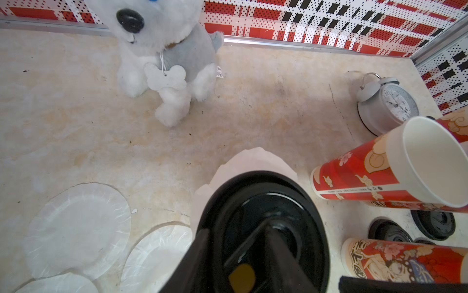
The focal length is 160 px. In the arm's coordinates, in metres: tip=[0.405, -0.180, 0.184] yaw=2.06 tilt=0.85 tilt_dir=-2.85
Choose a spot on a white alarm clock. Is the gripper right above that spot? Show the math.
White alarm clock: at (387, 106)
Going straight down, the gripper lands at: (236, 237)
Offset right in the image ~ 0.368 m
Offset up in the image ~ 0.211 m
Image right, in the arm's axes = (cos(yaw), sin(yaw)) = (cos(2.06), sin(2.06)) = (-0.470, 0.883)
Image up, in the arm's axes = (-sin(yaw), cos(yaw)) = (-0.883, -0.470)
Move = offset right * image right + offset up * image up = 0.368 * (-0.470, 0.883) + 0.211 * (-0.883, -0.470) = (-0.359, 0.226) m
Target = tip + move = (0.405, -0.180) + (-0.359, 0.226) = (0.046, 0.046) m
Length of the move = sqrt((-0.359)**2 + 0.226**2) = 0.424 m
Lined up (within 0.02 m)? 0.424 >= 0.02, so no
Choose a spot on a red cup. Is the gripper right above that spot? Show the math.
Red cup: at (373, 259)
Going straight down, the gripper lands at: (236, 237)
Offset right in the image ~ 0.221 m
Offset up in the image ~ -0.049 m
Image right, in the arm's axes = (cos(yaw), sin(yaw)) = (cos(2.06), sin(2.06)) = (-0.470, 0.883)
Image up, in the arm's axes = (-sin(yaw), cos(yaw)) = (-0.883, -0.470)
Move = offset right * image right + offset up * image up = 0.221 * (-0.470, 0.883) + (-0.049) * (-0.883, -0.470) = (-0.061, 0.218) m
Target = tip + move = (0.405, -0.180) + (-0.061, 0.218) = (0.344, 0.038) m
Length of the move = sqrt((-0.061)**2 + 0.218**2) = 0.226 m
Lined up (within 0.02 m)? 0.226 >= 0.02, so no
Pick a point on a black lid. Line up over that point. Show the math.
Black lid: at (385, 230)
Going straight down, the gripper lands at: (236, 237)
Offset right in the image ~ 0.318 m
Offset up in the image ~ -0.021 m, ignoring height (the point only appears above the landing spot because of the viewpoint)
Image right, in the arm's axes = (cos(yaw), sin(yaw)) = (cos(2.06), sin(2.06)) = (-0.470, 0.883)
Image up, in the arm's axes = (-sin(yaw), cos(yaw)) = (-0.883, -0.470)
Move = offset right * image right + offset up * image up = 0.318 * (-0.470, 0.883) + (-0.021) * (-0.883, -0.470) = (-0.131, 0.291) m
Target = tip + move = (0.405, -0.180) + (-0.131, 0.291) = (0.274, 0.111) m
Length of the move = sqrt((-0.131)**2 + 0.291**2) = 0.319 m
Lined up to begin with (within 0.02 m)? 0.319 >= 0.02, so no
